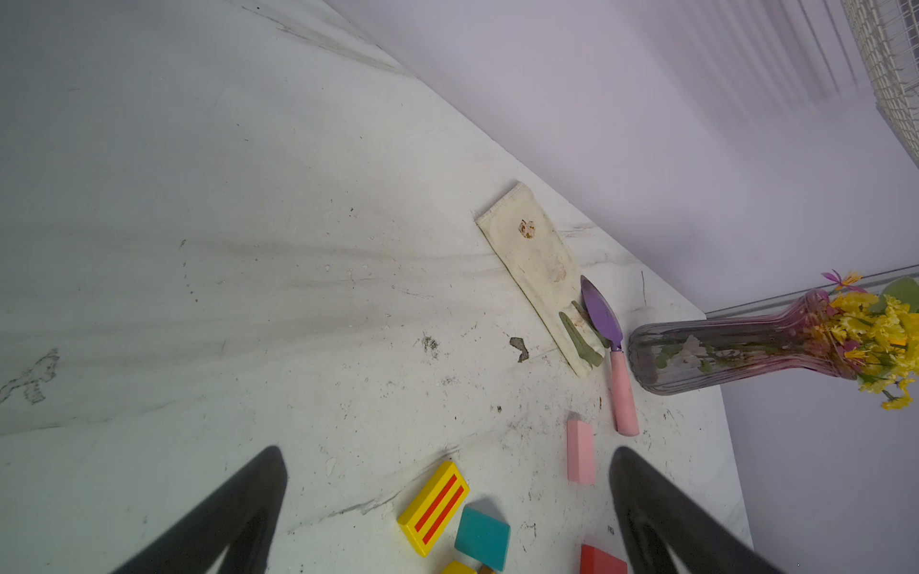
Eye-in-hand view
Estimate the camera-relative 3D coordinates of the thick pink handle. Units: centimetres. Axes: x right, y down, z forward. 22.8, 14.7, 42.7
